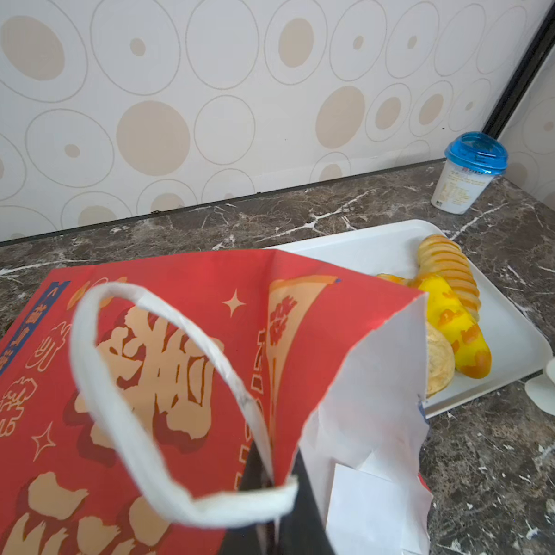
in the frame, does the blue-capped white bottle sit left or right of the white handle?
right
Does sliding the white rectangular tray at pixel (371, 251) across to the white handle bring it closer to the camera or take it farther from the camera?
closer
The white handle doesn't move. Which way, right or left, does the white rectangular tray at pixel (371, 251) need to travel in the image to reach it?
left
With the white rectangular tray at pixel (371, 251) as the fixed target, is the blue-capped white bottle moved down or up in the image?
down
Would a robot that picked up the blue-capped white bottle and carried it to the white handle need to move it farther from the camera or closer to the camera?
closer
